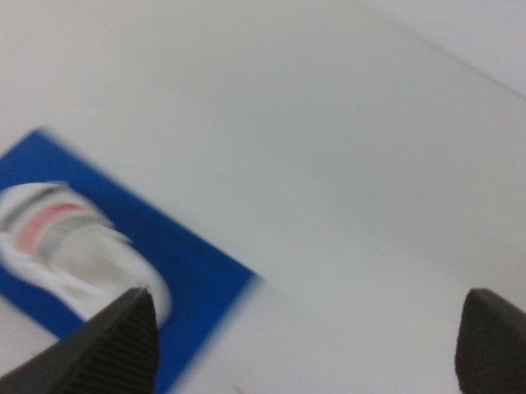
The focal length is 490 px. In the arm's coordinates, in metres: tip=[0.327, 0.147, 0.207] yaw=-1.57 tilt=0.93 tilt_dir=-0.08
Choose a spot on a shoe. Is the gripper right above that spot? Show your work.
Shoe: pixel (60, 236)
Where the gripper would land: below the image
Offset right in the image ≈ -0.126 m
Offset up in the image ≈ 0.107 m
Image right, in the arm's axes = (cos(yaw), sin(yaw)) = (cos(-1.57), sin(-1.57)) = (0.001, -1.000)
Image up, in the arm's axes = (-sin(yaw), cos(yaw)) = (1.000, 0.001)
Move = offset right × image right + offset up × image up = -0.126 × (0.001, -1.000) + 0.107 × (1.000, 0.001) = (0.107, 0.126) m
Goal = tip + move = (0.327, 0.147) + (0.107, 0.126) = (0.434, 0.273) m
Length of the move = √(0.107² + 0.126²) = 0.165 m
Lined up (within 0.02 m)? 0.165 ≥ 0.02, so no
